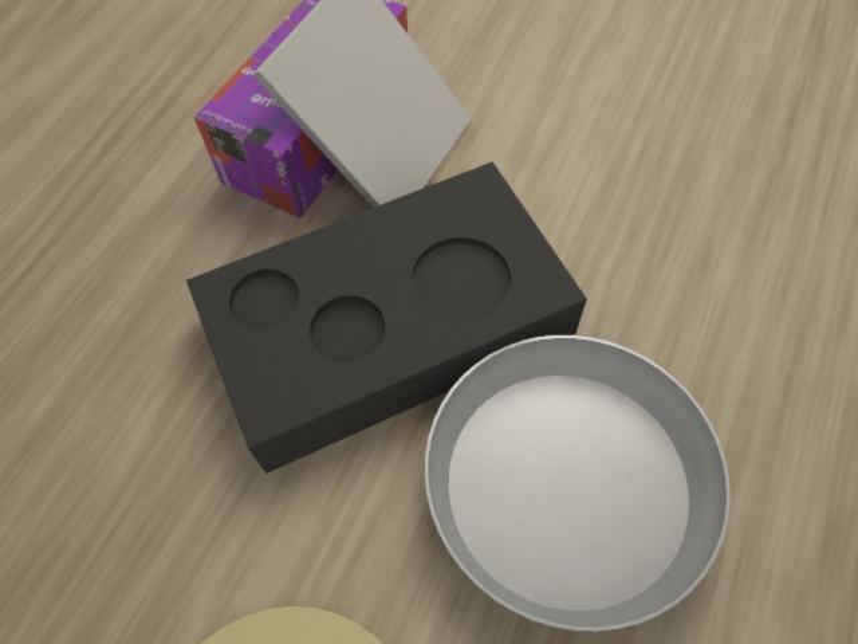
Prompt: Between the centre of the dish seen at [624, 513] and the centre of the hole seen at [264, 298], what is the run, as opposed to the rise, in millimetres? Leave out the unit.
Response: 146

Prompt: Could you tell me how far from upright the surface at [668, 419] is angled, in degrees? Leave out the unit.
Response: 38

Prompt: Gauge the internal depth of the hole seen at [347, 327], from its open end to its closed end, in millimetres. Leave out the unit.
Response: 6

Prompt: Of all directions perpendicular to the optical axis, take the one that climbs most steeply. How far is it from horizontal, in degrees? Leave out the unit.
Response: 29

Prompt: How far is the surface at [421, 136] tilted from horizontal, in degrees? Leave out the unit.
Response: 47

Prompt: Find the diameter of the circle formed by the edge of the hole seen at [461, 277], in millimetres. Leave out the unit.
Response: 42

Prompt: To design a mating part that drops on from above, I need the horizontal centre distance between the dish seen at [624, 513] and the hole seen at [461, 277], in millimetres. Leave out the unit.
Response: 92

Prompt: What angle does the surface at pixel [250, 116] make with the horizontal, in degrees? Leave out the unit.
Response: 0

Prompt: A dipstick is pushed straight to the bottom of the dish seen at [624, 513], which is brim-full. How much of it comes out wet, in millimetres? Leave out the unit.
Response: 21

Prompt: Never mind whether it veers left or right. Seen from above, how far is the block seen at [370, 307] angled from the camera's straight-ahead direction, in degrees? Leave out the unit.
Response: 67

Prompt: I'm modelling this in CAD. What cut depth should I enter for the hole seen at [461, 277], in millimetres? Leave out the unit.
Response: 4

